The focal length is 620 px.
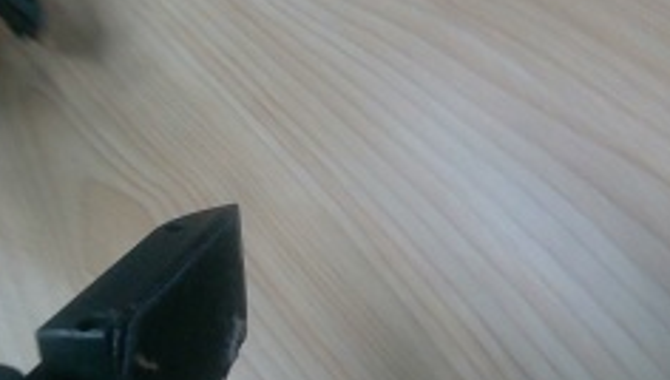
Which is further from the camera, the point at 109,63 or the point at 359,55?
the point at 109,63

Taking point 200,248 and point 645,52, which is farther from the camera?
point 645,52

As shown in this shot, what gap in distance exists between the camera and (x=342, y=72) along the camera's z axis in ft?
0.70

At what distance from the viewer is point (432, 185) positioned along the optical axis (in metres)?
0.18

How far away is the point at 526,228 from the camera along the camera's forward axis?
0.535ft

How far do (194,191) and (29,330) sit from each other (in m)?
0.06

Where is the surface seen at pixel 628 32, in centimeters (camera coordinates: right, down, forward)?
(9.7, -5.2, 19.4)

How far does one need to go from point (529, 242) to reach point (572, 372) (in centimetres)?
3.7

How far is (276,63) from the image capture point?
0.731 ft

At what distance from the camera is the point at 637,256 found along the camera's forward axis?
151 millimetres

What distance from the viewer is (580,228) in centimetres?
15.9

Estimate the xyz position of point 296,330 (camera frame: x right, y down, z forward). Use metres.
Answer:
(-0.009, 0.037, 0.163)

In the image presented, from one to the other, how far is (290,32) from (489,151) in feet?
0.30

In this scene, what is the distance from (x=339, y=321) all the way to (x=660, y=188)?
0.312 feet

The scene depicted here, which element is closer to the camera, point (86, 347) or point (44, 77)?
point (86, 347)

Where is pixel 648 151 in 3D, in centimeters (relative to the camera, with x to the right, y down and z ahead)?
(9.0, -1.1, 16.7)

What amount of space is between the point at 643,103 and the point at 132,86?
173 mm

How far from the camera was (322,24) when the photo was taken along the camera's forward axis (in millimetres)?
229

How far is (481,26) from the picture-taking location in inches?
8.30

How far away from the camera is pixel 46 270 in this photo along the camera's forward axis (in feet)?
0.64

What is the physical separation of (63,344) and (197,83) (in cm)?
16.9

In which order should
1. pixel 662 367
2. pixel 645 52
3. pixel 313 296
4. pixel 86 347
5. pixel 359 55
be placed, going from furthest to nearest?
pixel 359 55 → pixel 645 52 → pixel 313 296 → pixel 662 367 → pixel 86 347

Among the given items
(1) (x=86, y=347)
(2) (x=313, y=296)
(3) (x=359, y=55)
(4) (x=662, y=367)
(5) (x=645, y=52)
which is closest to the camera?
(1) (x=86, y=347)
